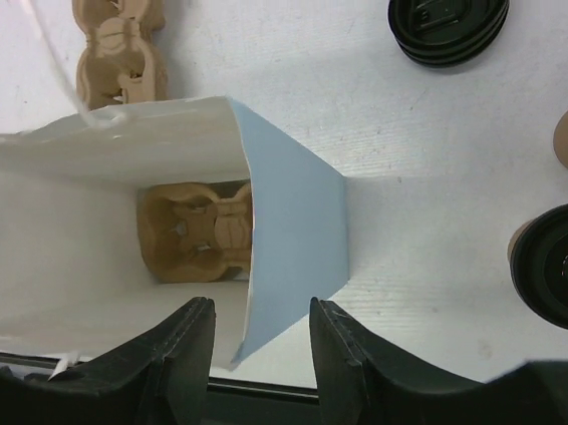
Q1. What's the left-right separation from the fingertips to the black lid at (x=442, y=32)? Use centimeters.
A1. Right by 15.3 cm

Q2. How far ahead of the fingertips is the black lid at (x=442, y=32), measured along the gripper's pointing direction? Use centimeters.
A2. Around 26.2 cm

